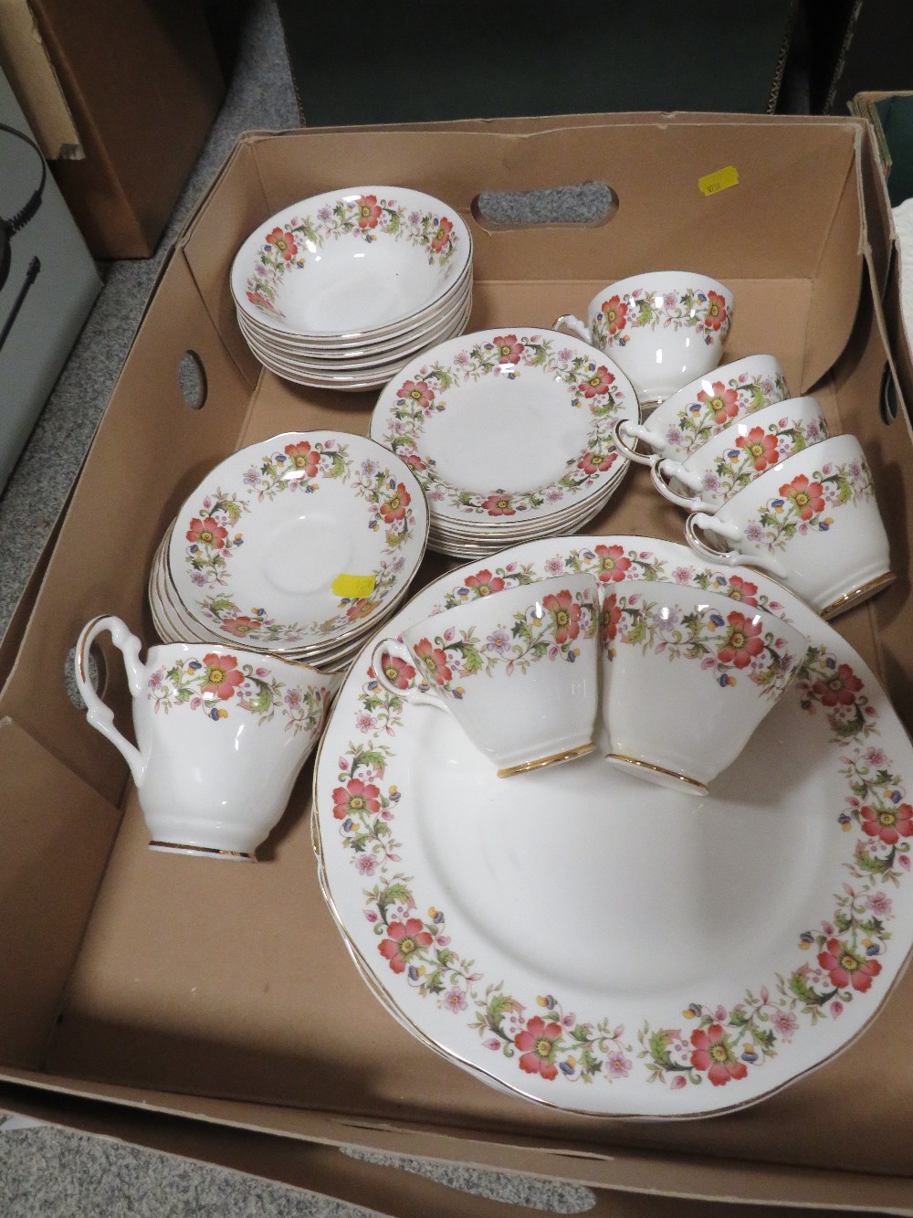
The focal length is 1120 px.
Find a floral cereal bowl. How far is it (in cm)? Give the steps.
Position in the image: (351, 262)
Opposite edges: (232, 286), (470, 240)
Apparent span = √((470 − 232)² + (286 − 240)²) = 242 px
True span ≈ 14.4 cm
Distance from the camera = focal length × true span ÷ apparent span = 1120 × 14.4 ÷ 242 = 66.6 cm
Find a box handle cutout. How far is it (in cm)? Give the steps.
Position in the image: (546, 207)
Opposite edges: (471, 211), (617, 202)
Apparent span = √((617 − 471)² + (211 − 202)²) = 146 px
True span ≈ 11.3 cm
Distance from the camera = focal length × true span ÷ apparent span = 1120 × 11.3 ÷ 146 = 86.7 cm
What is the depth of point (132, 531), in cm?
52.9
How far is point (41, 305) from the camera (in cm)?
71.4
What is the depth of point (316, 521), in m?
0.568
